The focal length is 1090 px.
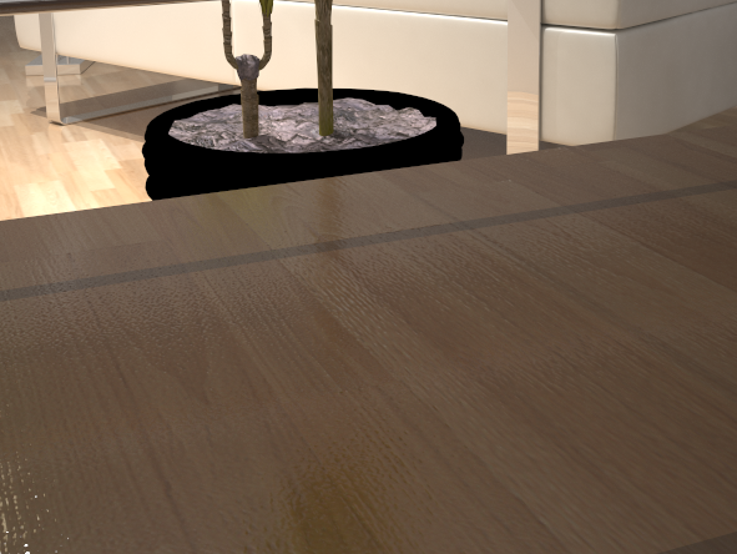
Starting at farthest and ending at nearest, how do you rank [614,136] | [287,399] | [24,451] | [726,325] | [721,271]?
[614,136], [721,271], [726,325], [287,399], [24,451]

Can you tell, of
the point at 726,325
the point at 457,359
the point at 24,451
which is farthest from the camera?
the point at 726,325

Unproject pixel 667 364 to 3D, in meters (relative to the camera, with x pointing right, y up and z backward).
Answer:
(0.11, -0.03, -0.40)

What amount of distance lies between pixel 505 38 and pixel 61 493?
1525 mm

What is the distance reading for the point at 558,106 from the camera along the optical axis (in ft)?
5.66

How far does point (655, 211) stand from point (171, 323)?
0.86ft

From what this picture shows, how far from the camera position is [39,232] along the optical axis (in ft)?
1.80

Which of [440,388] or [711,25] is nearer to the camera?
[440,388]

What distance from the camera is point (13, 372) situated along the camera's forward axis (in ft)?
1.32

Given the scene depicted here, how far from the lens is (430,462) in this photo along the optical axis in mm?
344

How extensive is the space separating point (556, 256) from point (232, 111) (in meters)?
0.92

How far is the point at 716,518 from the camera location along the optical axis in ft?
1.04

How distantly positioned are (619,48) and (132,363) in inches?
53.6

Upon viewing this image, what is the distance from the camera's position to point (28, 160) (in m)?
2.43

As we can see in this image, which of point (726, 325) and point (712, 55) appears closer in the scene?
point (726, 325)

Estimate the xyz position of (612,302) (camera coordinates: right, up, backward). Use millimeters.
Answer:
(99, -9, -457)

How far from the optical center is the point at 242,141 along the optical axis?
122 cm

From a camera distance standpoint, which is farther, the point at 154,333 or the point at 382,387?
the point at 154,333

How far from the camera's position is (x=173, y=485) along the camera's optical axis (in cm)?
33

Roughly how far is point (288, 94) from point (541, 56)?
1.60ft

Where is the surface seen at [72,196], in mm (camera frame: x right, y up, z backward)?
(-591, 158, -2159)

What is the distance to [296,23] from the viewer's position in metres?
2.07

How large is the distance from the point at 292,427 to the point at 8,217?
180 centimetres
